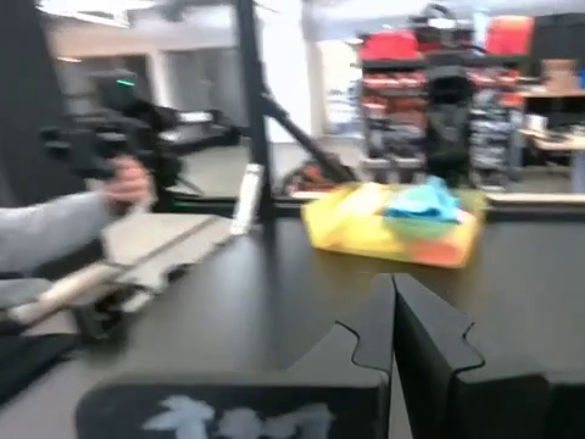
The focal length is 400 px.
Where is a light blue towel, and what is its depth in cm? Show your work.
Location: (424, 201)
Opposite edges: (396, 195), (458, 201)
Span in pixels = √((458 - 396)² + (201 - 195)²) = 62 px
Physical span ≈ 9.2 cm
Depth = focal length × physical span / span in pixels = 400 × 9.2 / 62 = 59.4 cm
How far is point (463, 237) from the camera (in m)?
0.513
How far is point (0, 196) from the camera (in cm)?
203.1
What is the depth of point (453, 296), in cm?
46.3
